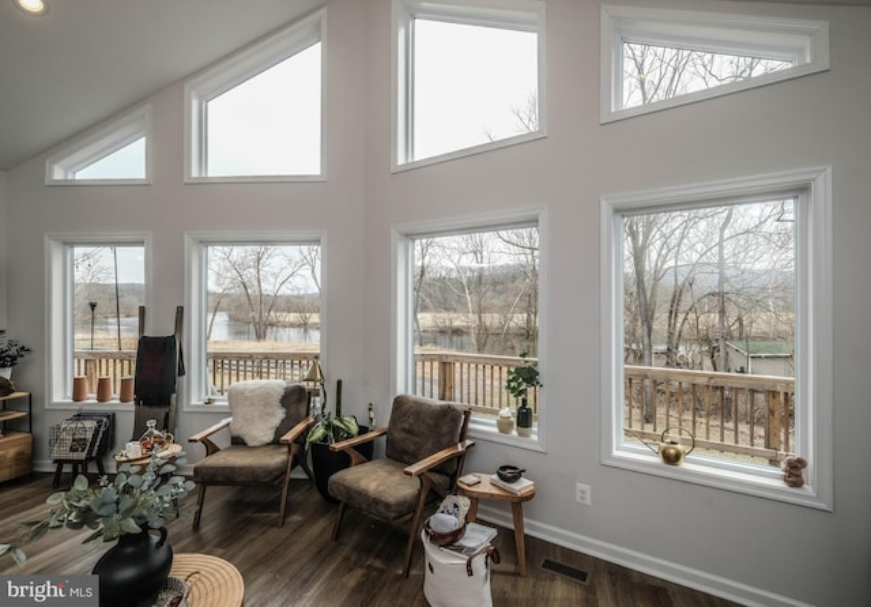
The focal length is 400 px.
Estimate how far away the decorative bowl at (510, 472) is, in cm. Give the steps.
Edge pixels: (495, 471), (525, 471)
Physical span ≈ 17.6 cm
Span in the image = 525 − 495 = 30 px
Distance = focal length × physical span ÷ span in the image = 400 × 17.6 ÷ 30 = 234.7 cm
